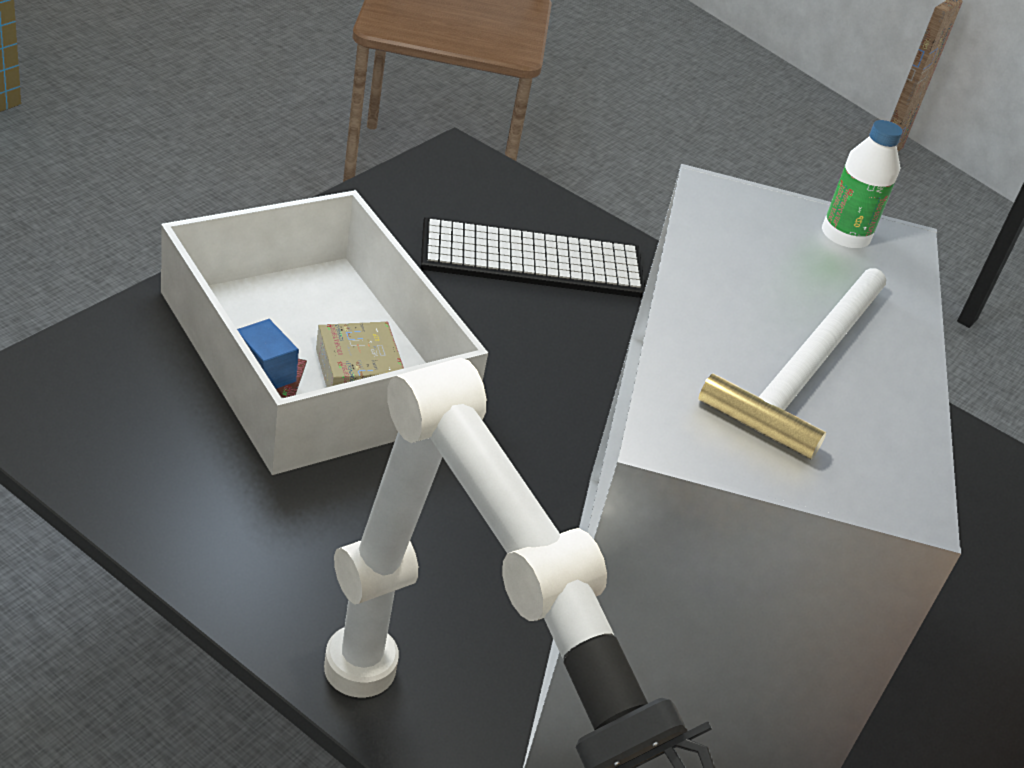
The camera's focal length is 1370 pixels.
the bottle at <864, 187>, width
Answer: approximately 0.05 metres
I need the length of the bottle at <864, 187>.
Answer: approximately 0.14 metres
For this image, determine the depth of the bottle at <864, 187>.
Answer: approximately 1.40 metres
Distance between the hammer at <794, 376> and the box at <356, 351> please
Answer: approximately 0.81 metres
